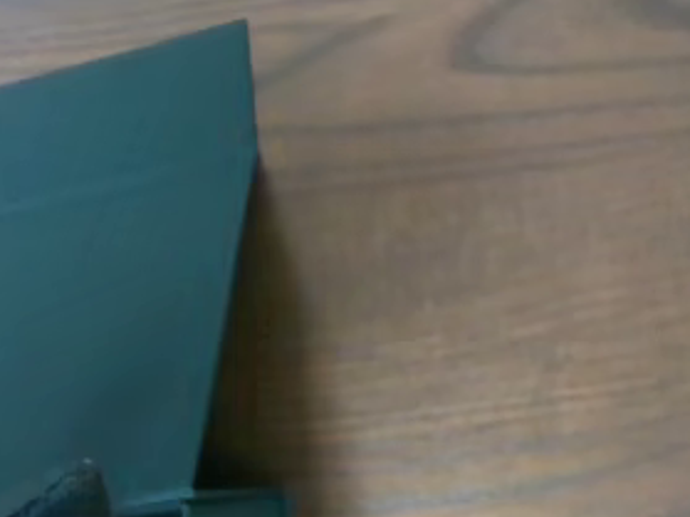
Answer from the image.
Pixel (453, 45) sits 39.5 cm from the camera.
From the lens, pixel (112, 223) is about 42.5 cm away.
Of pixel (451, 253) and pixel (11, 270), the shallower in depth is pixel (451, 253).
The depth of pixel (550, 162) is 36.3 cm.
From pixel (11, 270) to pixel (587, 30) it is 30.5 cm.
